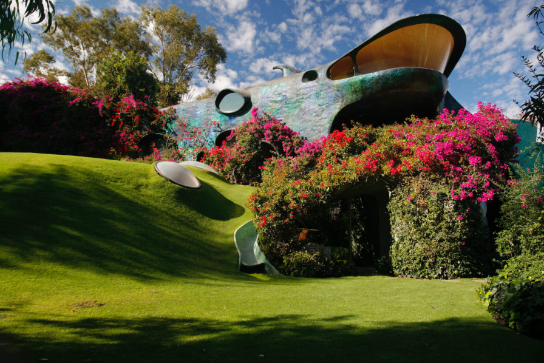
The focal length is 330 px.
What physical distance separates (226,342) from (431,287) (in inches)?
162

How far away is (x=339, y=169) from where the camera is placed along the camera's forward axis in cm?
847

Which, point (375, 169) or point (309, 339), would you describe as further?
point (375, 169)

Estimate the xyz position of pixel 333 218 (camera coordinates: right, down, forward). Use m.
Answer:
(1.94, 1.17, 10.44)

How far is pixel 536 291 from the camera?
377 cm

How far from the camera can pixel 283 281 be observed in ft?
22.9

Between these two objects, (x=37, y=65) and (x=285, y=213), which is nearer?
(x=285, y=213)

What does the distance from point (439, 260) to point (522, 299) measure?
11.0 ft

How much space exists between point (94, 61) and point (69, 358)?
34322mm

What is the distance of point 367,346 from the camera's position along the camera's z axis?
3.21 m

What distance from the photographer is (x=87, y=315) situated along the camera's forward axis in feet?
13.2

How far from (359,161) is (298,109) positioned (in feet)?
29.1

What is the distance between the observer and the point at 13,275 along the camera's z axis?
5.16m

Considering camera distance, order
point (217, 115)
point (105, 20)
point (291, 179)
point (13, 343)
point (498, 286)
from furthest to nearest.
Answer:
point (105, 20) → point (217, 115) → point (291, 179) → point (498, 286) → point (13, 343)

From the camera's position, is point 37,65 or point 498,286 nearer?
point 498,286

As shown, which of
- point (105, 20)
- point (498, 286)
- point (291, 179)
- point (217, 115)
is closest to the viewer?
point (498, 286)

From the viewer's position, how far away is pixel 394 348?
3.15 metres

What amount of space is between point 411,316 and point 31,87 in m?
20.0

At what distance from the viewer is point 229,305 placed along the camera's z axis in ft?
15.7

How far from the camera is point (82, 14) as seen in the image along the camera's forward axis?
2977 cm

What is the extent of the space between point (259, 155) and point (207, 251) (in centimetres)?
883

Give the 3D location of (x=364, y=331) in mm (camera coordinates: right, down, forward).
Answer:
(1013, 1632, 3651)

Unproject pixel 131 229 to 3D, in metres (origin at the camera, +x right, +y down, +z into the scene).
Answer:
(-3.22, 1.09, 7.79)
